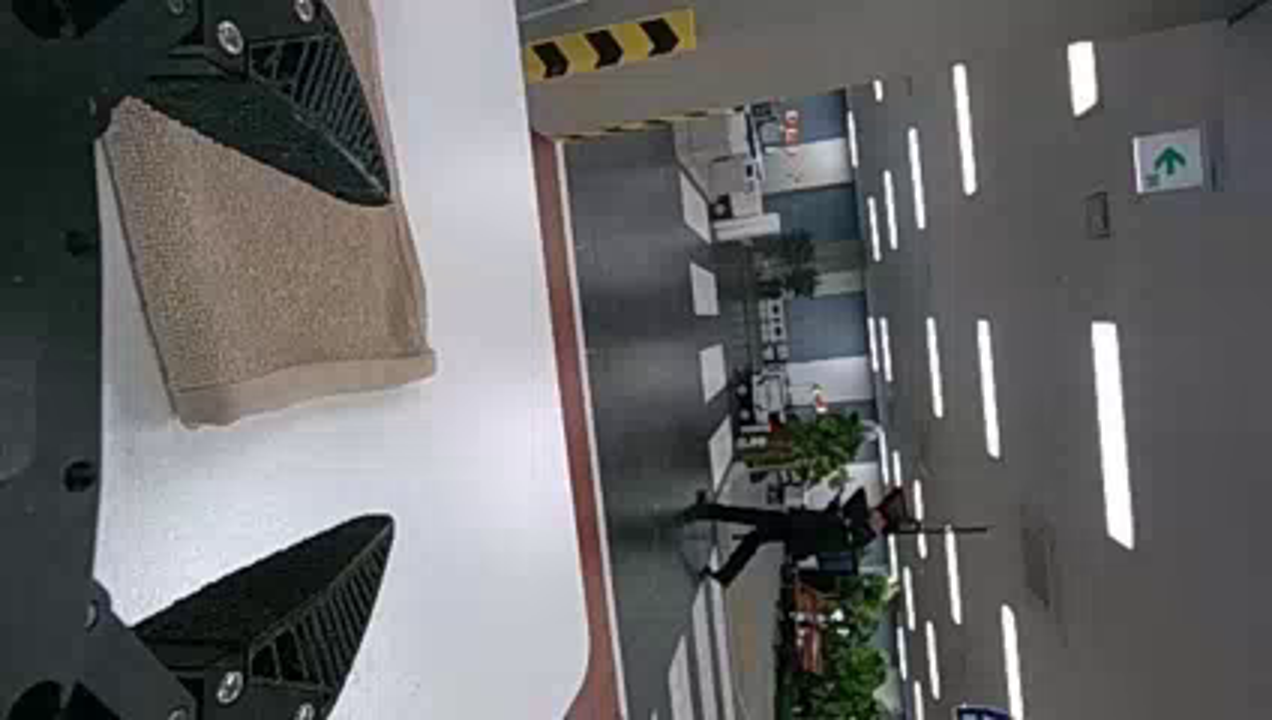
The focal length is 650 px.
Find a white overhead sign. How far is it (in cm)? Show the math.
Pixel: (1195, 142)
Edges: (1165, 134), (1171, 191)
Size in pixels = √((1171 − 1165)² + (191 − 134)²) = 57 px
Real size ≈ 22.5 cm
Depth = focal length × real size / size in pixels = 650 × 22.5 / 57 = 256.6 cm
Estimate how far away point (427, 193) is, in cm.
43.0
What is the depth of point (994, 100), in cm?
508.8
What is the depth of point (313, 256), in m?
0.310
